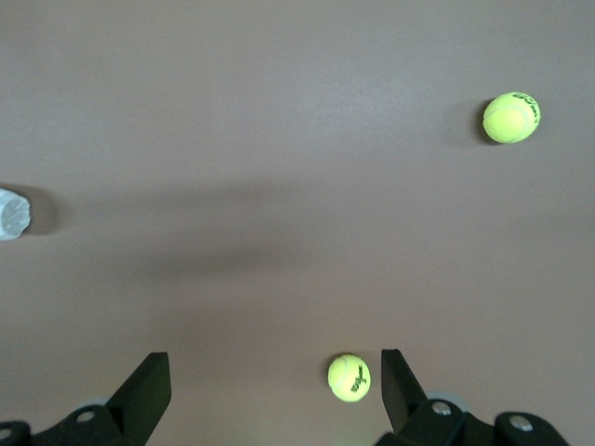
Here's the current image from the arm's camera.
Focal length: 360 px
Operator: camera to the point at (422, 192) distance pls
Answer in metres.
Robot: 0.540
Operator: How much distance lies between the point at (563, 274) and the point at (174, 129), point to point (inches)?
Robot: 25.4
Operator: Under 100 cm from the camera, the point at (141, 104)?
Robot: yep
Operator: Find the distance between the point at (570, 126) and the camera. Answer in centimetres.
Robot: 51.7
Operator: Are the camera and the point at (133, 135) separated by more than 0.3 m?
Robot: yep
